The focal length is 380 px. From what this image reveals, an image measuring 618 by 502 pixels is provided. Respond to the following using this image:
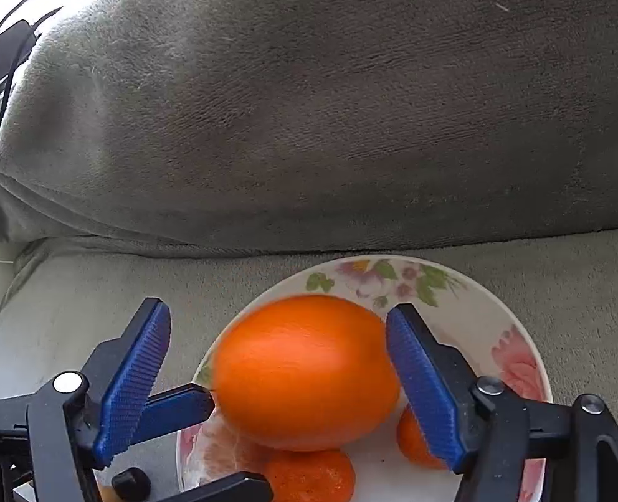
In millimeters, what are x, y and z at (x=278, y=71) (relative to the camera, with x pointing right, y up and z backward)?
(-10, 62, -123)

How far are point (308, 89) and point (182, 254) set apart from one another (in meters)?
0.215

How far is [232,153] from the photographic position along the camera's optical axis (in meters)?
0.161

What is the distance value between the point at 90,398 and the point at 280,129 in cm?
11.8

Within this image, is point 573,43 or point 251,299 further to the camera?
point 251,299

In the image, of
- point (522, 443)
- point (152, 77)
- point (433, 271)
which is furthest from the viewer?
point (433, 271)

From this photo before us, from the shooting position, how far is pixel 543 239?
0.186m

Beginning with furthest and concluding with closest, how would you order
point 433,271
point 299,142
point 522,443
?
point 433,271 > point 299,142 > point 522,443

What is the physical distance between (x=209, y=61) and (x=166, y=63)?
18mm

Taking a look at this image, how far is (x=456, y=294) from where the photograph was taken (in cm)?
16.5

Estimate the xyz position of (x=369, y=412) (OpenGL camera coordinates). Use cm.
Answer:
(2.3, -6.0, -13.3)

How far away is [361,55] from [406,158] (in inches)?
2.04

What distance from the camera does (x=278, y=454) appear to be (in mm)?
153

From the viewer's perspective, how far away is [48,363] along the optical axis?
1.007 feet

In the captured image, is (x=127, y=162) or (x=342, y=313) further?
(x=127, y=162)

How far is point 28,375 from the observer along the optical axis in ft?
1.021

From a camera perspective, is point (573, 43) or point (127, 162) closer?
point (573, 43)

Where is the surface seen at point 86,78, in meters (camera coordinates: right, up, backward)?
(-0.097, 0.074, -0.135)

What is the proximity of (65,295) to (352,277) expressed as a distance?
12.77 inches

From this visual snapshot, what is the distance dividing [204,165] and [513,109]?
13.5 cm

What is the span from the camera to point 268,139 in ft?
0.501

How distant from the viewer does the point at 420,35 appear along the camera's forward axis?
10.2 centimetres

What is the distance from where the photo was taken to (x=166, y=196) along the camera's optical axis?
19.9 centimetres
